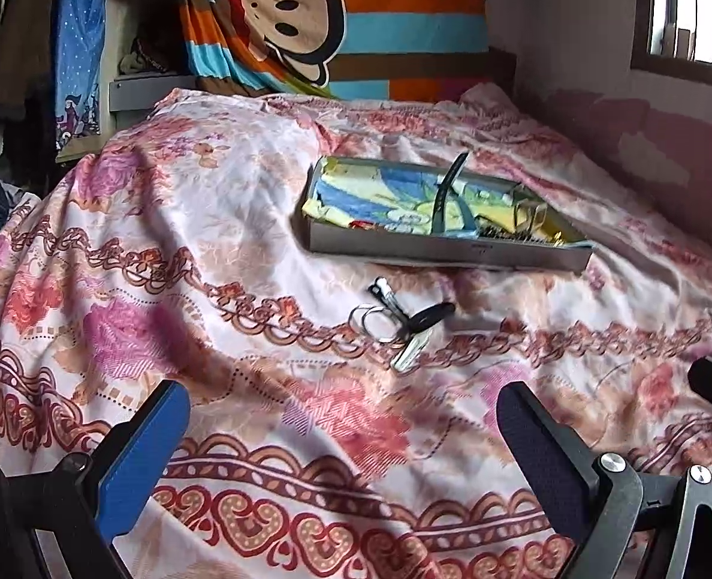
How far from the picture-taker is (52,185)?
0.845 m

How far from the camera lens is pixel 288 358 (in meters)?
0.245

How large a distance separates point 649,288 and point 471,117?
1.273m

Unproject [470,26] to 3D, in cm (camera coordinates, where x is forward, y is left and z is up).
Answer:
(143.3, -58.2, 129.8)

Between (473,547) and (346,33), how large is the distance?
182.2cm

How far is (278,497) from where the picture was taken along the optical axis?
5.16 inches

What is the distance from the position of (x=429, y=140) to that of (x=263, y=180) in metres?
0.814

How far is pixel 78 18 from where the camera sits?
640mm

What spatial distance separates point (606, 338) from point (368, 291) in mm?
244

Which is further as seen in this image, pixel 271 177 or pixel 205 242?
pixel 271 177

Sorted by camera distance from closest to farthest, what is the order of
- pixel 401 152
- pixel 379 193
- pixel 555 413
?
pixel 555 413
pixel 379 193
pixel 401 152

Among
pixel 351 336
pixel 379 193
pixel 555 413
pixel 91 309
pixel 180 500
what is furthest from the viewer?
pixel 379 193

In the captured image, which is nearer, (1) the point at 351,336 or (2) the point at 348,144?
(1) the point at 351,336

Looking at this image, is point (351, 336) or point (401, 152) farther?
point (401, 152)

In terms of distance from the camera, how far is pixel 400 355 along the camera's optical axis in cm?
29.5

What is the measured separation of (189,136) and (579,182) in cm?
106.1

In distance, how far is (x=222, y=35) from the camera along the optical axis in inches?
43.75

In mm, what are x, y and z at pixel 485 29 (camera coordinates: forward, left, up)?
(1437, -668, 1296)

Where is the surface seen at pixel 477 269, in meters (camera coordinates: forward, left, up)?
(0.393, -0.134, 0.022)

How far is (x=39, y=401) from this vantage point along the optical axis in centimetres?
12.9

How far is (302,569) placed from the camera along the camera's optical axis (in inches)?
4.20

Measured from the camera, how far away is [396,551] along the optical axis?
124 millimetres

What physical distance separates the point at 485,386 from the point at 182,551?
0.663 ft
